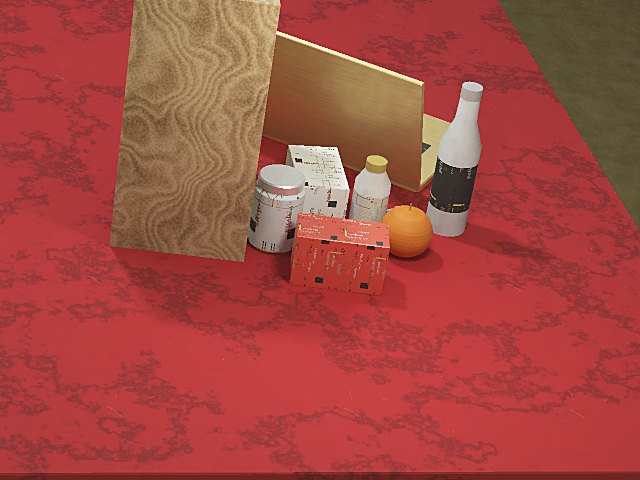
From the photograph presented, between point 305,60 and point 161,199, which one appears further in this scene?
point 305,60

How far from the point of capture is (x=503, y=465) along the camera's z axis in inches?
94.29

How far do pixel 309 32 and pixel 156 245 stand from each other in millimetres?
820

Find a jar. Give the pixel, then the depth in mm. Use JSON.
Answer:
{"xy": [276, 208], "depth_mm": 2704}

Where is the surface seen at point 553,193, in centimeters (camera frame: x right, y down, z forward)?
(36.1, -7.2, 302.2)

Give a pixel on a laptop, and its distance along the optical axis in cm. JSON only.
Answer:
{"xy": [351, 111], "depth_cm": 290.8}

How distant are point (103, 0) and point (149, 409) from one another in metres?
1.198

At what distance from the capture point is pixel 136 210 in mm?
2676

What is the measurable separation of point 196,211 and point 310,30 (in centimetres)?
82.1

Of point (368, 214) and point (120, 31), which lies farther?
point (120, 31)

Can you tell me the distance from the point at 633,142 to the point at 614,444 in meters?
2.577

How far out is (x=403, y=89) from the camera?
9.255 feet

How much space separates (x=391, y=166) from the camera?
2.946 metres

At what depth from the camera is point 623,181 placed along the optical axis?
15.635ft

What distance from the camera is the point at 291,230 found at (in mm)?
2731

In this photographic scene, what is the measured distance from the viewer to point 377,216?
2.804 metres

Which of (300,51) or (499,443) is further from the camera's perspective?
(300,51)

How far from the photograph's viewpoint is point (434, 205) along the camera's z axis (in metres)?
2.847

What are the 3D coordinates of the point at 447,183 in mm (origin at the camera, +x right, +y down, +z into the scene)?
(184, -82, 2818)
